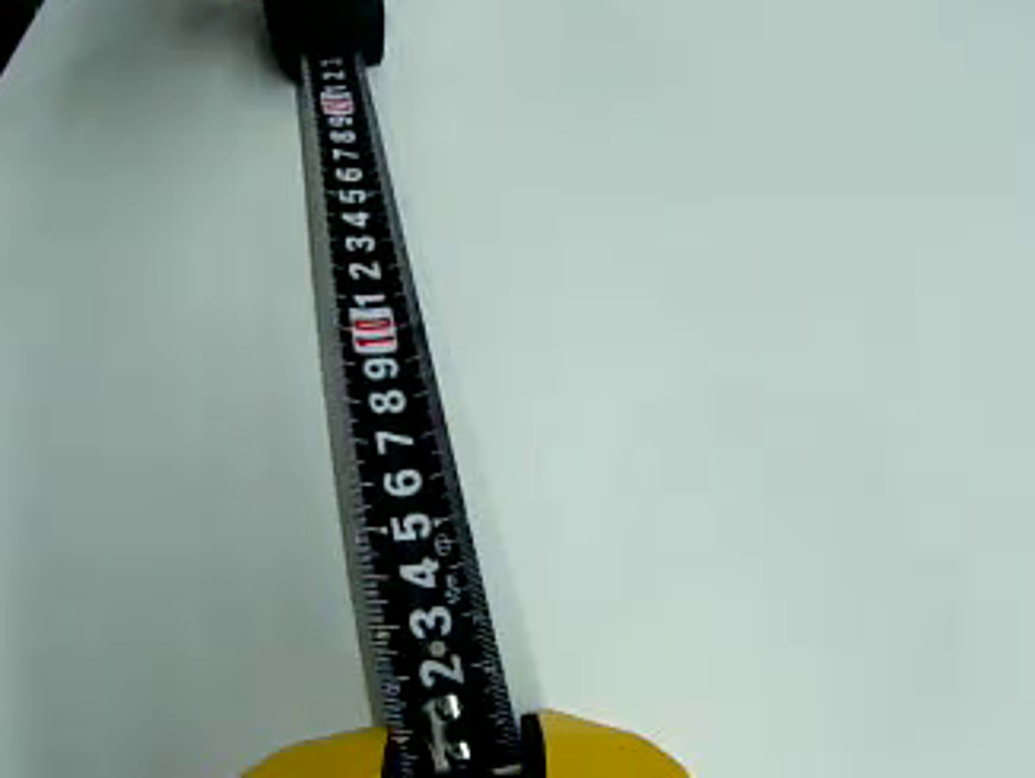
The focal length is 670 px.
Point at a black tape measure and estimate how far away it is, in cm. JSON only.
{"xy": [427, 623], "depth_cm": 12.3}
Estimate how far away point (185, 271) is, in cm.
18.6
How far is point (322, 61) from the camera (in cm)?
22.2
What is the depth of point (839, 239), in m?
0.177
